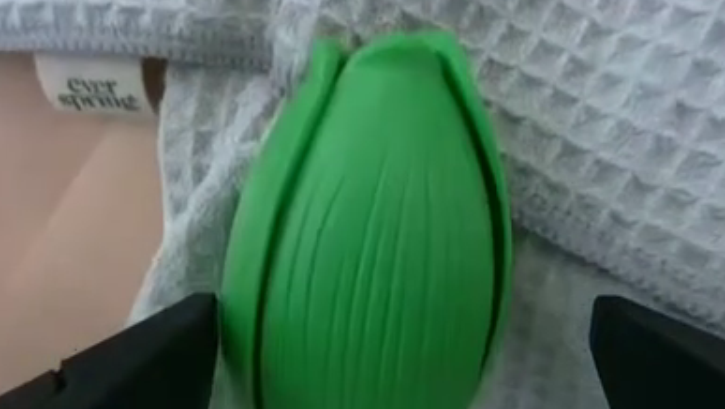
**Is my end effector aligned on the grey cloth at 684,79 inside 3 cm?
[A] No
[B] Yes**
A

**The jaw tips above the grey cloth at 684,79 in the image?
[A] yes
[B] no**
B

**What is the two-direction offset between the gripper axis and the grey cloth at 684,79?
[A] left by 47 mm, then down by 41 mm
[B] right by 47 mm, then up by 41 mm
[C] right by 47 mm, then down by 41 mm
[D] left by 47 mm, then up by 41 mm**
B

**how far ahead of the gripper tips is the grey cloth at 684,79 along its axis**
10 mm

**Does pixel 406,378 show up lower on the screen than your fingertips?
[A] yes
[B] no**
A

